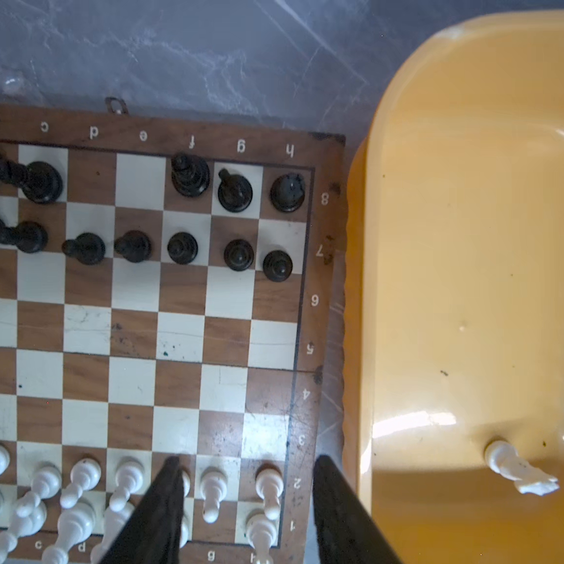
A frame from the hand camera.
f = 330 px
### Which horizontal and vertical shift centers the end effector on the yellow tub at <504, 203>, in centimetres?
right 14.7 and up 4.4

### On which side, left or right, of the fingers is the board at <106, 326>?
left

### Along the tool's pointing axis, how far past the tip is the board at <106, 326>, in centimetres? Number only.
9.2

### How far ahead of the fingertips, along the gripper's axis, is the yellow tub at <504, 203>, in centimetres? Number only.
12.4

